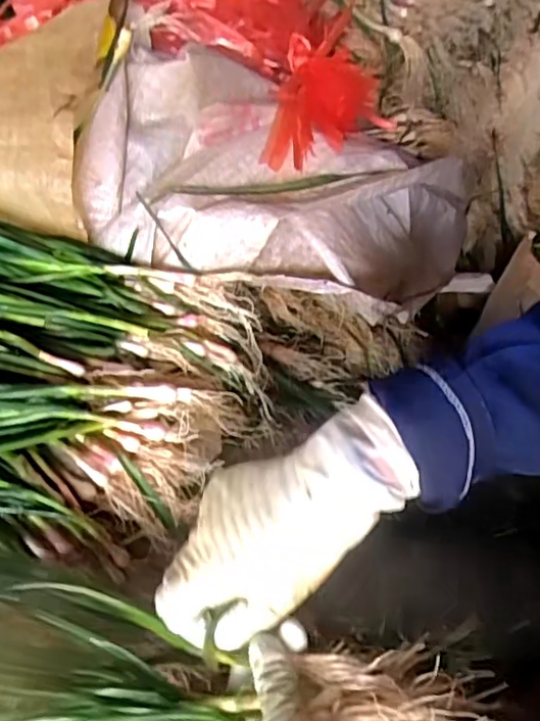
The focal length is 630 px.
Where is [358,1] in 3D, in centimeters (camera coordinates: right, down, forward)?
(11.0, -44.1, 77.7)

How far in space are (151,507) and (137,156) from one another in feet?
1.10

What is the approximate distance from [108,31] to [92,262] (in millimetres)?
242

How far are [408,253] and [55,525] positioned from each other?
484 millimetres

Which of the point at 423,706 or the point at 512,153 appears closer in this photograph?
the point at 423,706

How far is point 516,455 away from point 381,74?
607 millimetres

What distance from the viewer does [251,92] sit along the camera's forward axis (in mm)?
616

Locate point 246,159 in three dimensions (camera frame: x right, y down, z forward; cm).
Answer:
(-2.1, -18.4, 58.6)

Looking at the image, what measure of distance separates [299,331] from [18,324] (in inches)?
10.25

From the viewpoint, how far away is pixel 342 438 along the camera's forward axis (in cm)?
33.9

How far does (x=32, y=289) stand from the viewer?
1.848ft

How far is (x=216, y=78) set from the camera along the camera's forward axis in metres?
0.60

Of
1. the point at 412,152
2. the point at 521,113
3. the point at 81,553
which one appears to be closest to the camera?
the point at 81,553

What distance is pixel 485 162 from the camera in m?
1.13

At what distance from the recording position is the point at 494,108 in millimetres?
1096

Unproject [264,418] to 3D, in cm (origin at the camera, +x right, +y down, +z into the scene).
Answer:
(-0.4, 5.1, 56.1)

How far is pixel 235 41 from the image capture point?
655 millimetres

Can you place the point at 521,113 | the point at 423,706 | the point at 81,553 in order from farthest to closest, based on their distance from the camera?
the point at 521,113
the point at 81,553
the point at 423,706

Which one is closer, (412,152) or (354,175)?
(354,175)

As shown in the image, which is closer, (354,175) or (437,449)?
(437,449)

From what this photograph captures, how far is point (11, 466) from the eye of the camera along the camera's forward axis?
477 mm

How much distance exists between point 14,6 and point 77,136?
1.143 feet

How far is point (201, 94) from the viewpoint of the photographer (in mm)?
613
